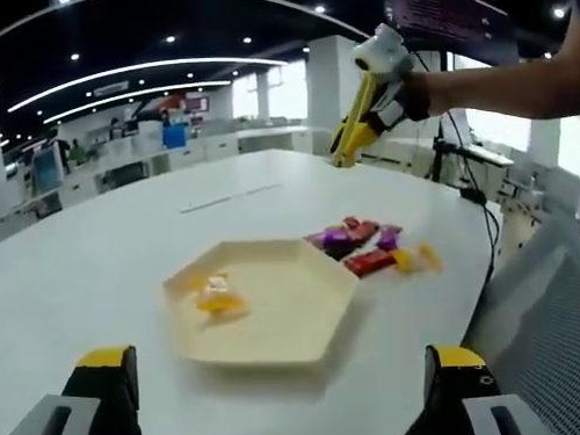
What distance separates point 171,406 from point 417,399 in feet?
0.699

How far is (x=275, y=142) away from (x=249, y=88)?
332.8cm

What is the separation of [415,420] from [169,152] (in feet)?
8.358

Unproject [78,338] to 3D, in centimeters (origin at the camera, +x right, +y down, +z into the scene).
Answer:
(-26.6, 14.2, 19.2)

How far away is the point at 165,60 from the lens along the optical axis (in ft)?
12.647

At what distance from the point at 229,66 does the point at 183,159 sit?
4.416m

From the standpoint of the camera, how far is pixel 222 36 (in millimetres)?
3700

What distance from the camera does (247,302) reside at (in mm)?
268

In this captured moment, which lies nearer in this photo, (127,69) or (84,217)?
(84,217)

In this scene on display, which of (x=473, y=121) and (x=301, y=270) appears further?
(x=473, y=121)

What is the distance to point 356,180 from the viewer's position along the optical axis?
0.754 meters

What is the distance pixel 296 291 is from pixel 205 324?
0.371 ft

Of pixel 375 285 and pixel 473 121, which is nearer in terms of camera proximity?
pixel 375 285

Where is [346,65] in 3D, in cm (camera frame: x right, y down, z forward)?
(104.2, -281.0, 380.9)

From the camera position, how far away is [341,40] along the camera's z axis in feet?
11.747

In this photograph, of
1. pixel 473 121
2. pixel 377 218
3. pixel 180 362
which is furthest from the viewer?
pixel 473 121

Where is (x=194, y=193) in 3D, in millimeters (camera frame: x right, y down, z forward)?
(-284, -77, 694)

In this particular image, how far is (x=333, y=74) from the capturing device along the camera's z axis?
386.8 centimetres

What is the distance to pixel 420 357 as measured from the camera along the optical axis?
18.6 cm

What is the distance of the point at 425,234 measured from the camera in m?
0.417

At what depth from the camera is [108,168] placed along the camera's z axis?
181.5cm

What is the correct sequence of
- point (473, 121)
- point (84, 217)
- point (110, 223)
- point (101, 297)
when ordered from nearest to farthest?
point (101, 297), point (110, 223), point (84, 217), point (473, 121)

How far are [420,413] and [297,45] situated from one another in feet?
18.527
